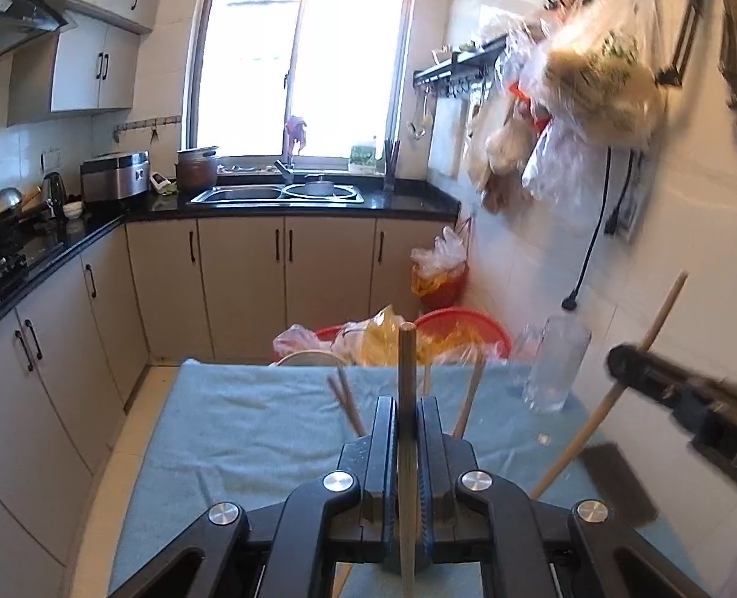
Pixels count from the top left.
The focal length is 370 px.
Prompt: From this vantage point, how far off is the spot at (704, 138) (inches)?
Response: Roughly 14.7 in.

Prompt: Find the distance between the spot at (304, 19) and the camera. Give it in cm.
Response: About 155.9 cm.

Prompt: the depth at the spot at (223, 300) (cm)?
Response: Around 153.8 cm.

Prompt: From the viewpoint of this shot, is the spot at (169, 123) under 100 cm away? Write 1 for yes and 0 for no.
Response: 0

